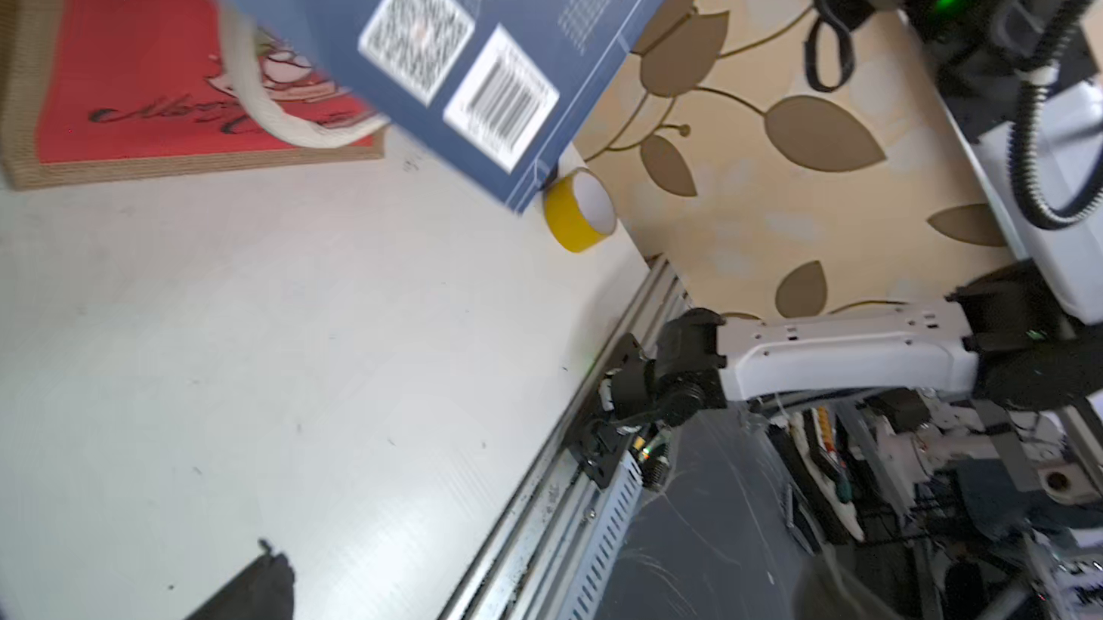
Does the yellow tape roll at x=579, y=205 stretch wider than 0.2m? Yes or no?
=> no
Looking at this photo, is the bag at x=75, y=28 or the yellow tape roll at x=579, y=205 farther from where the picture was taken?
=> yellow tape roll
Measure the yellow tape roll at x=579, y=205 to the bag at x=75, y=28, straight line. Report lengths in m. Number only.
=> 0.452
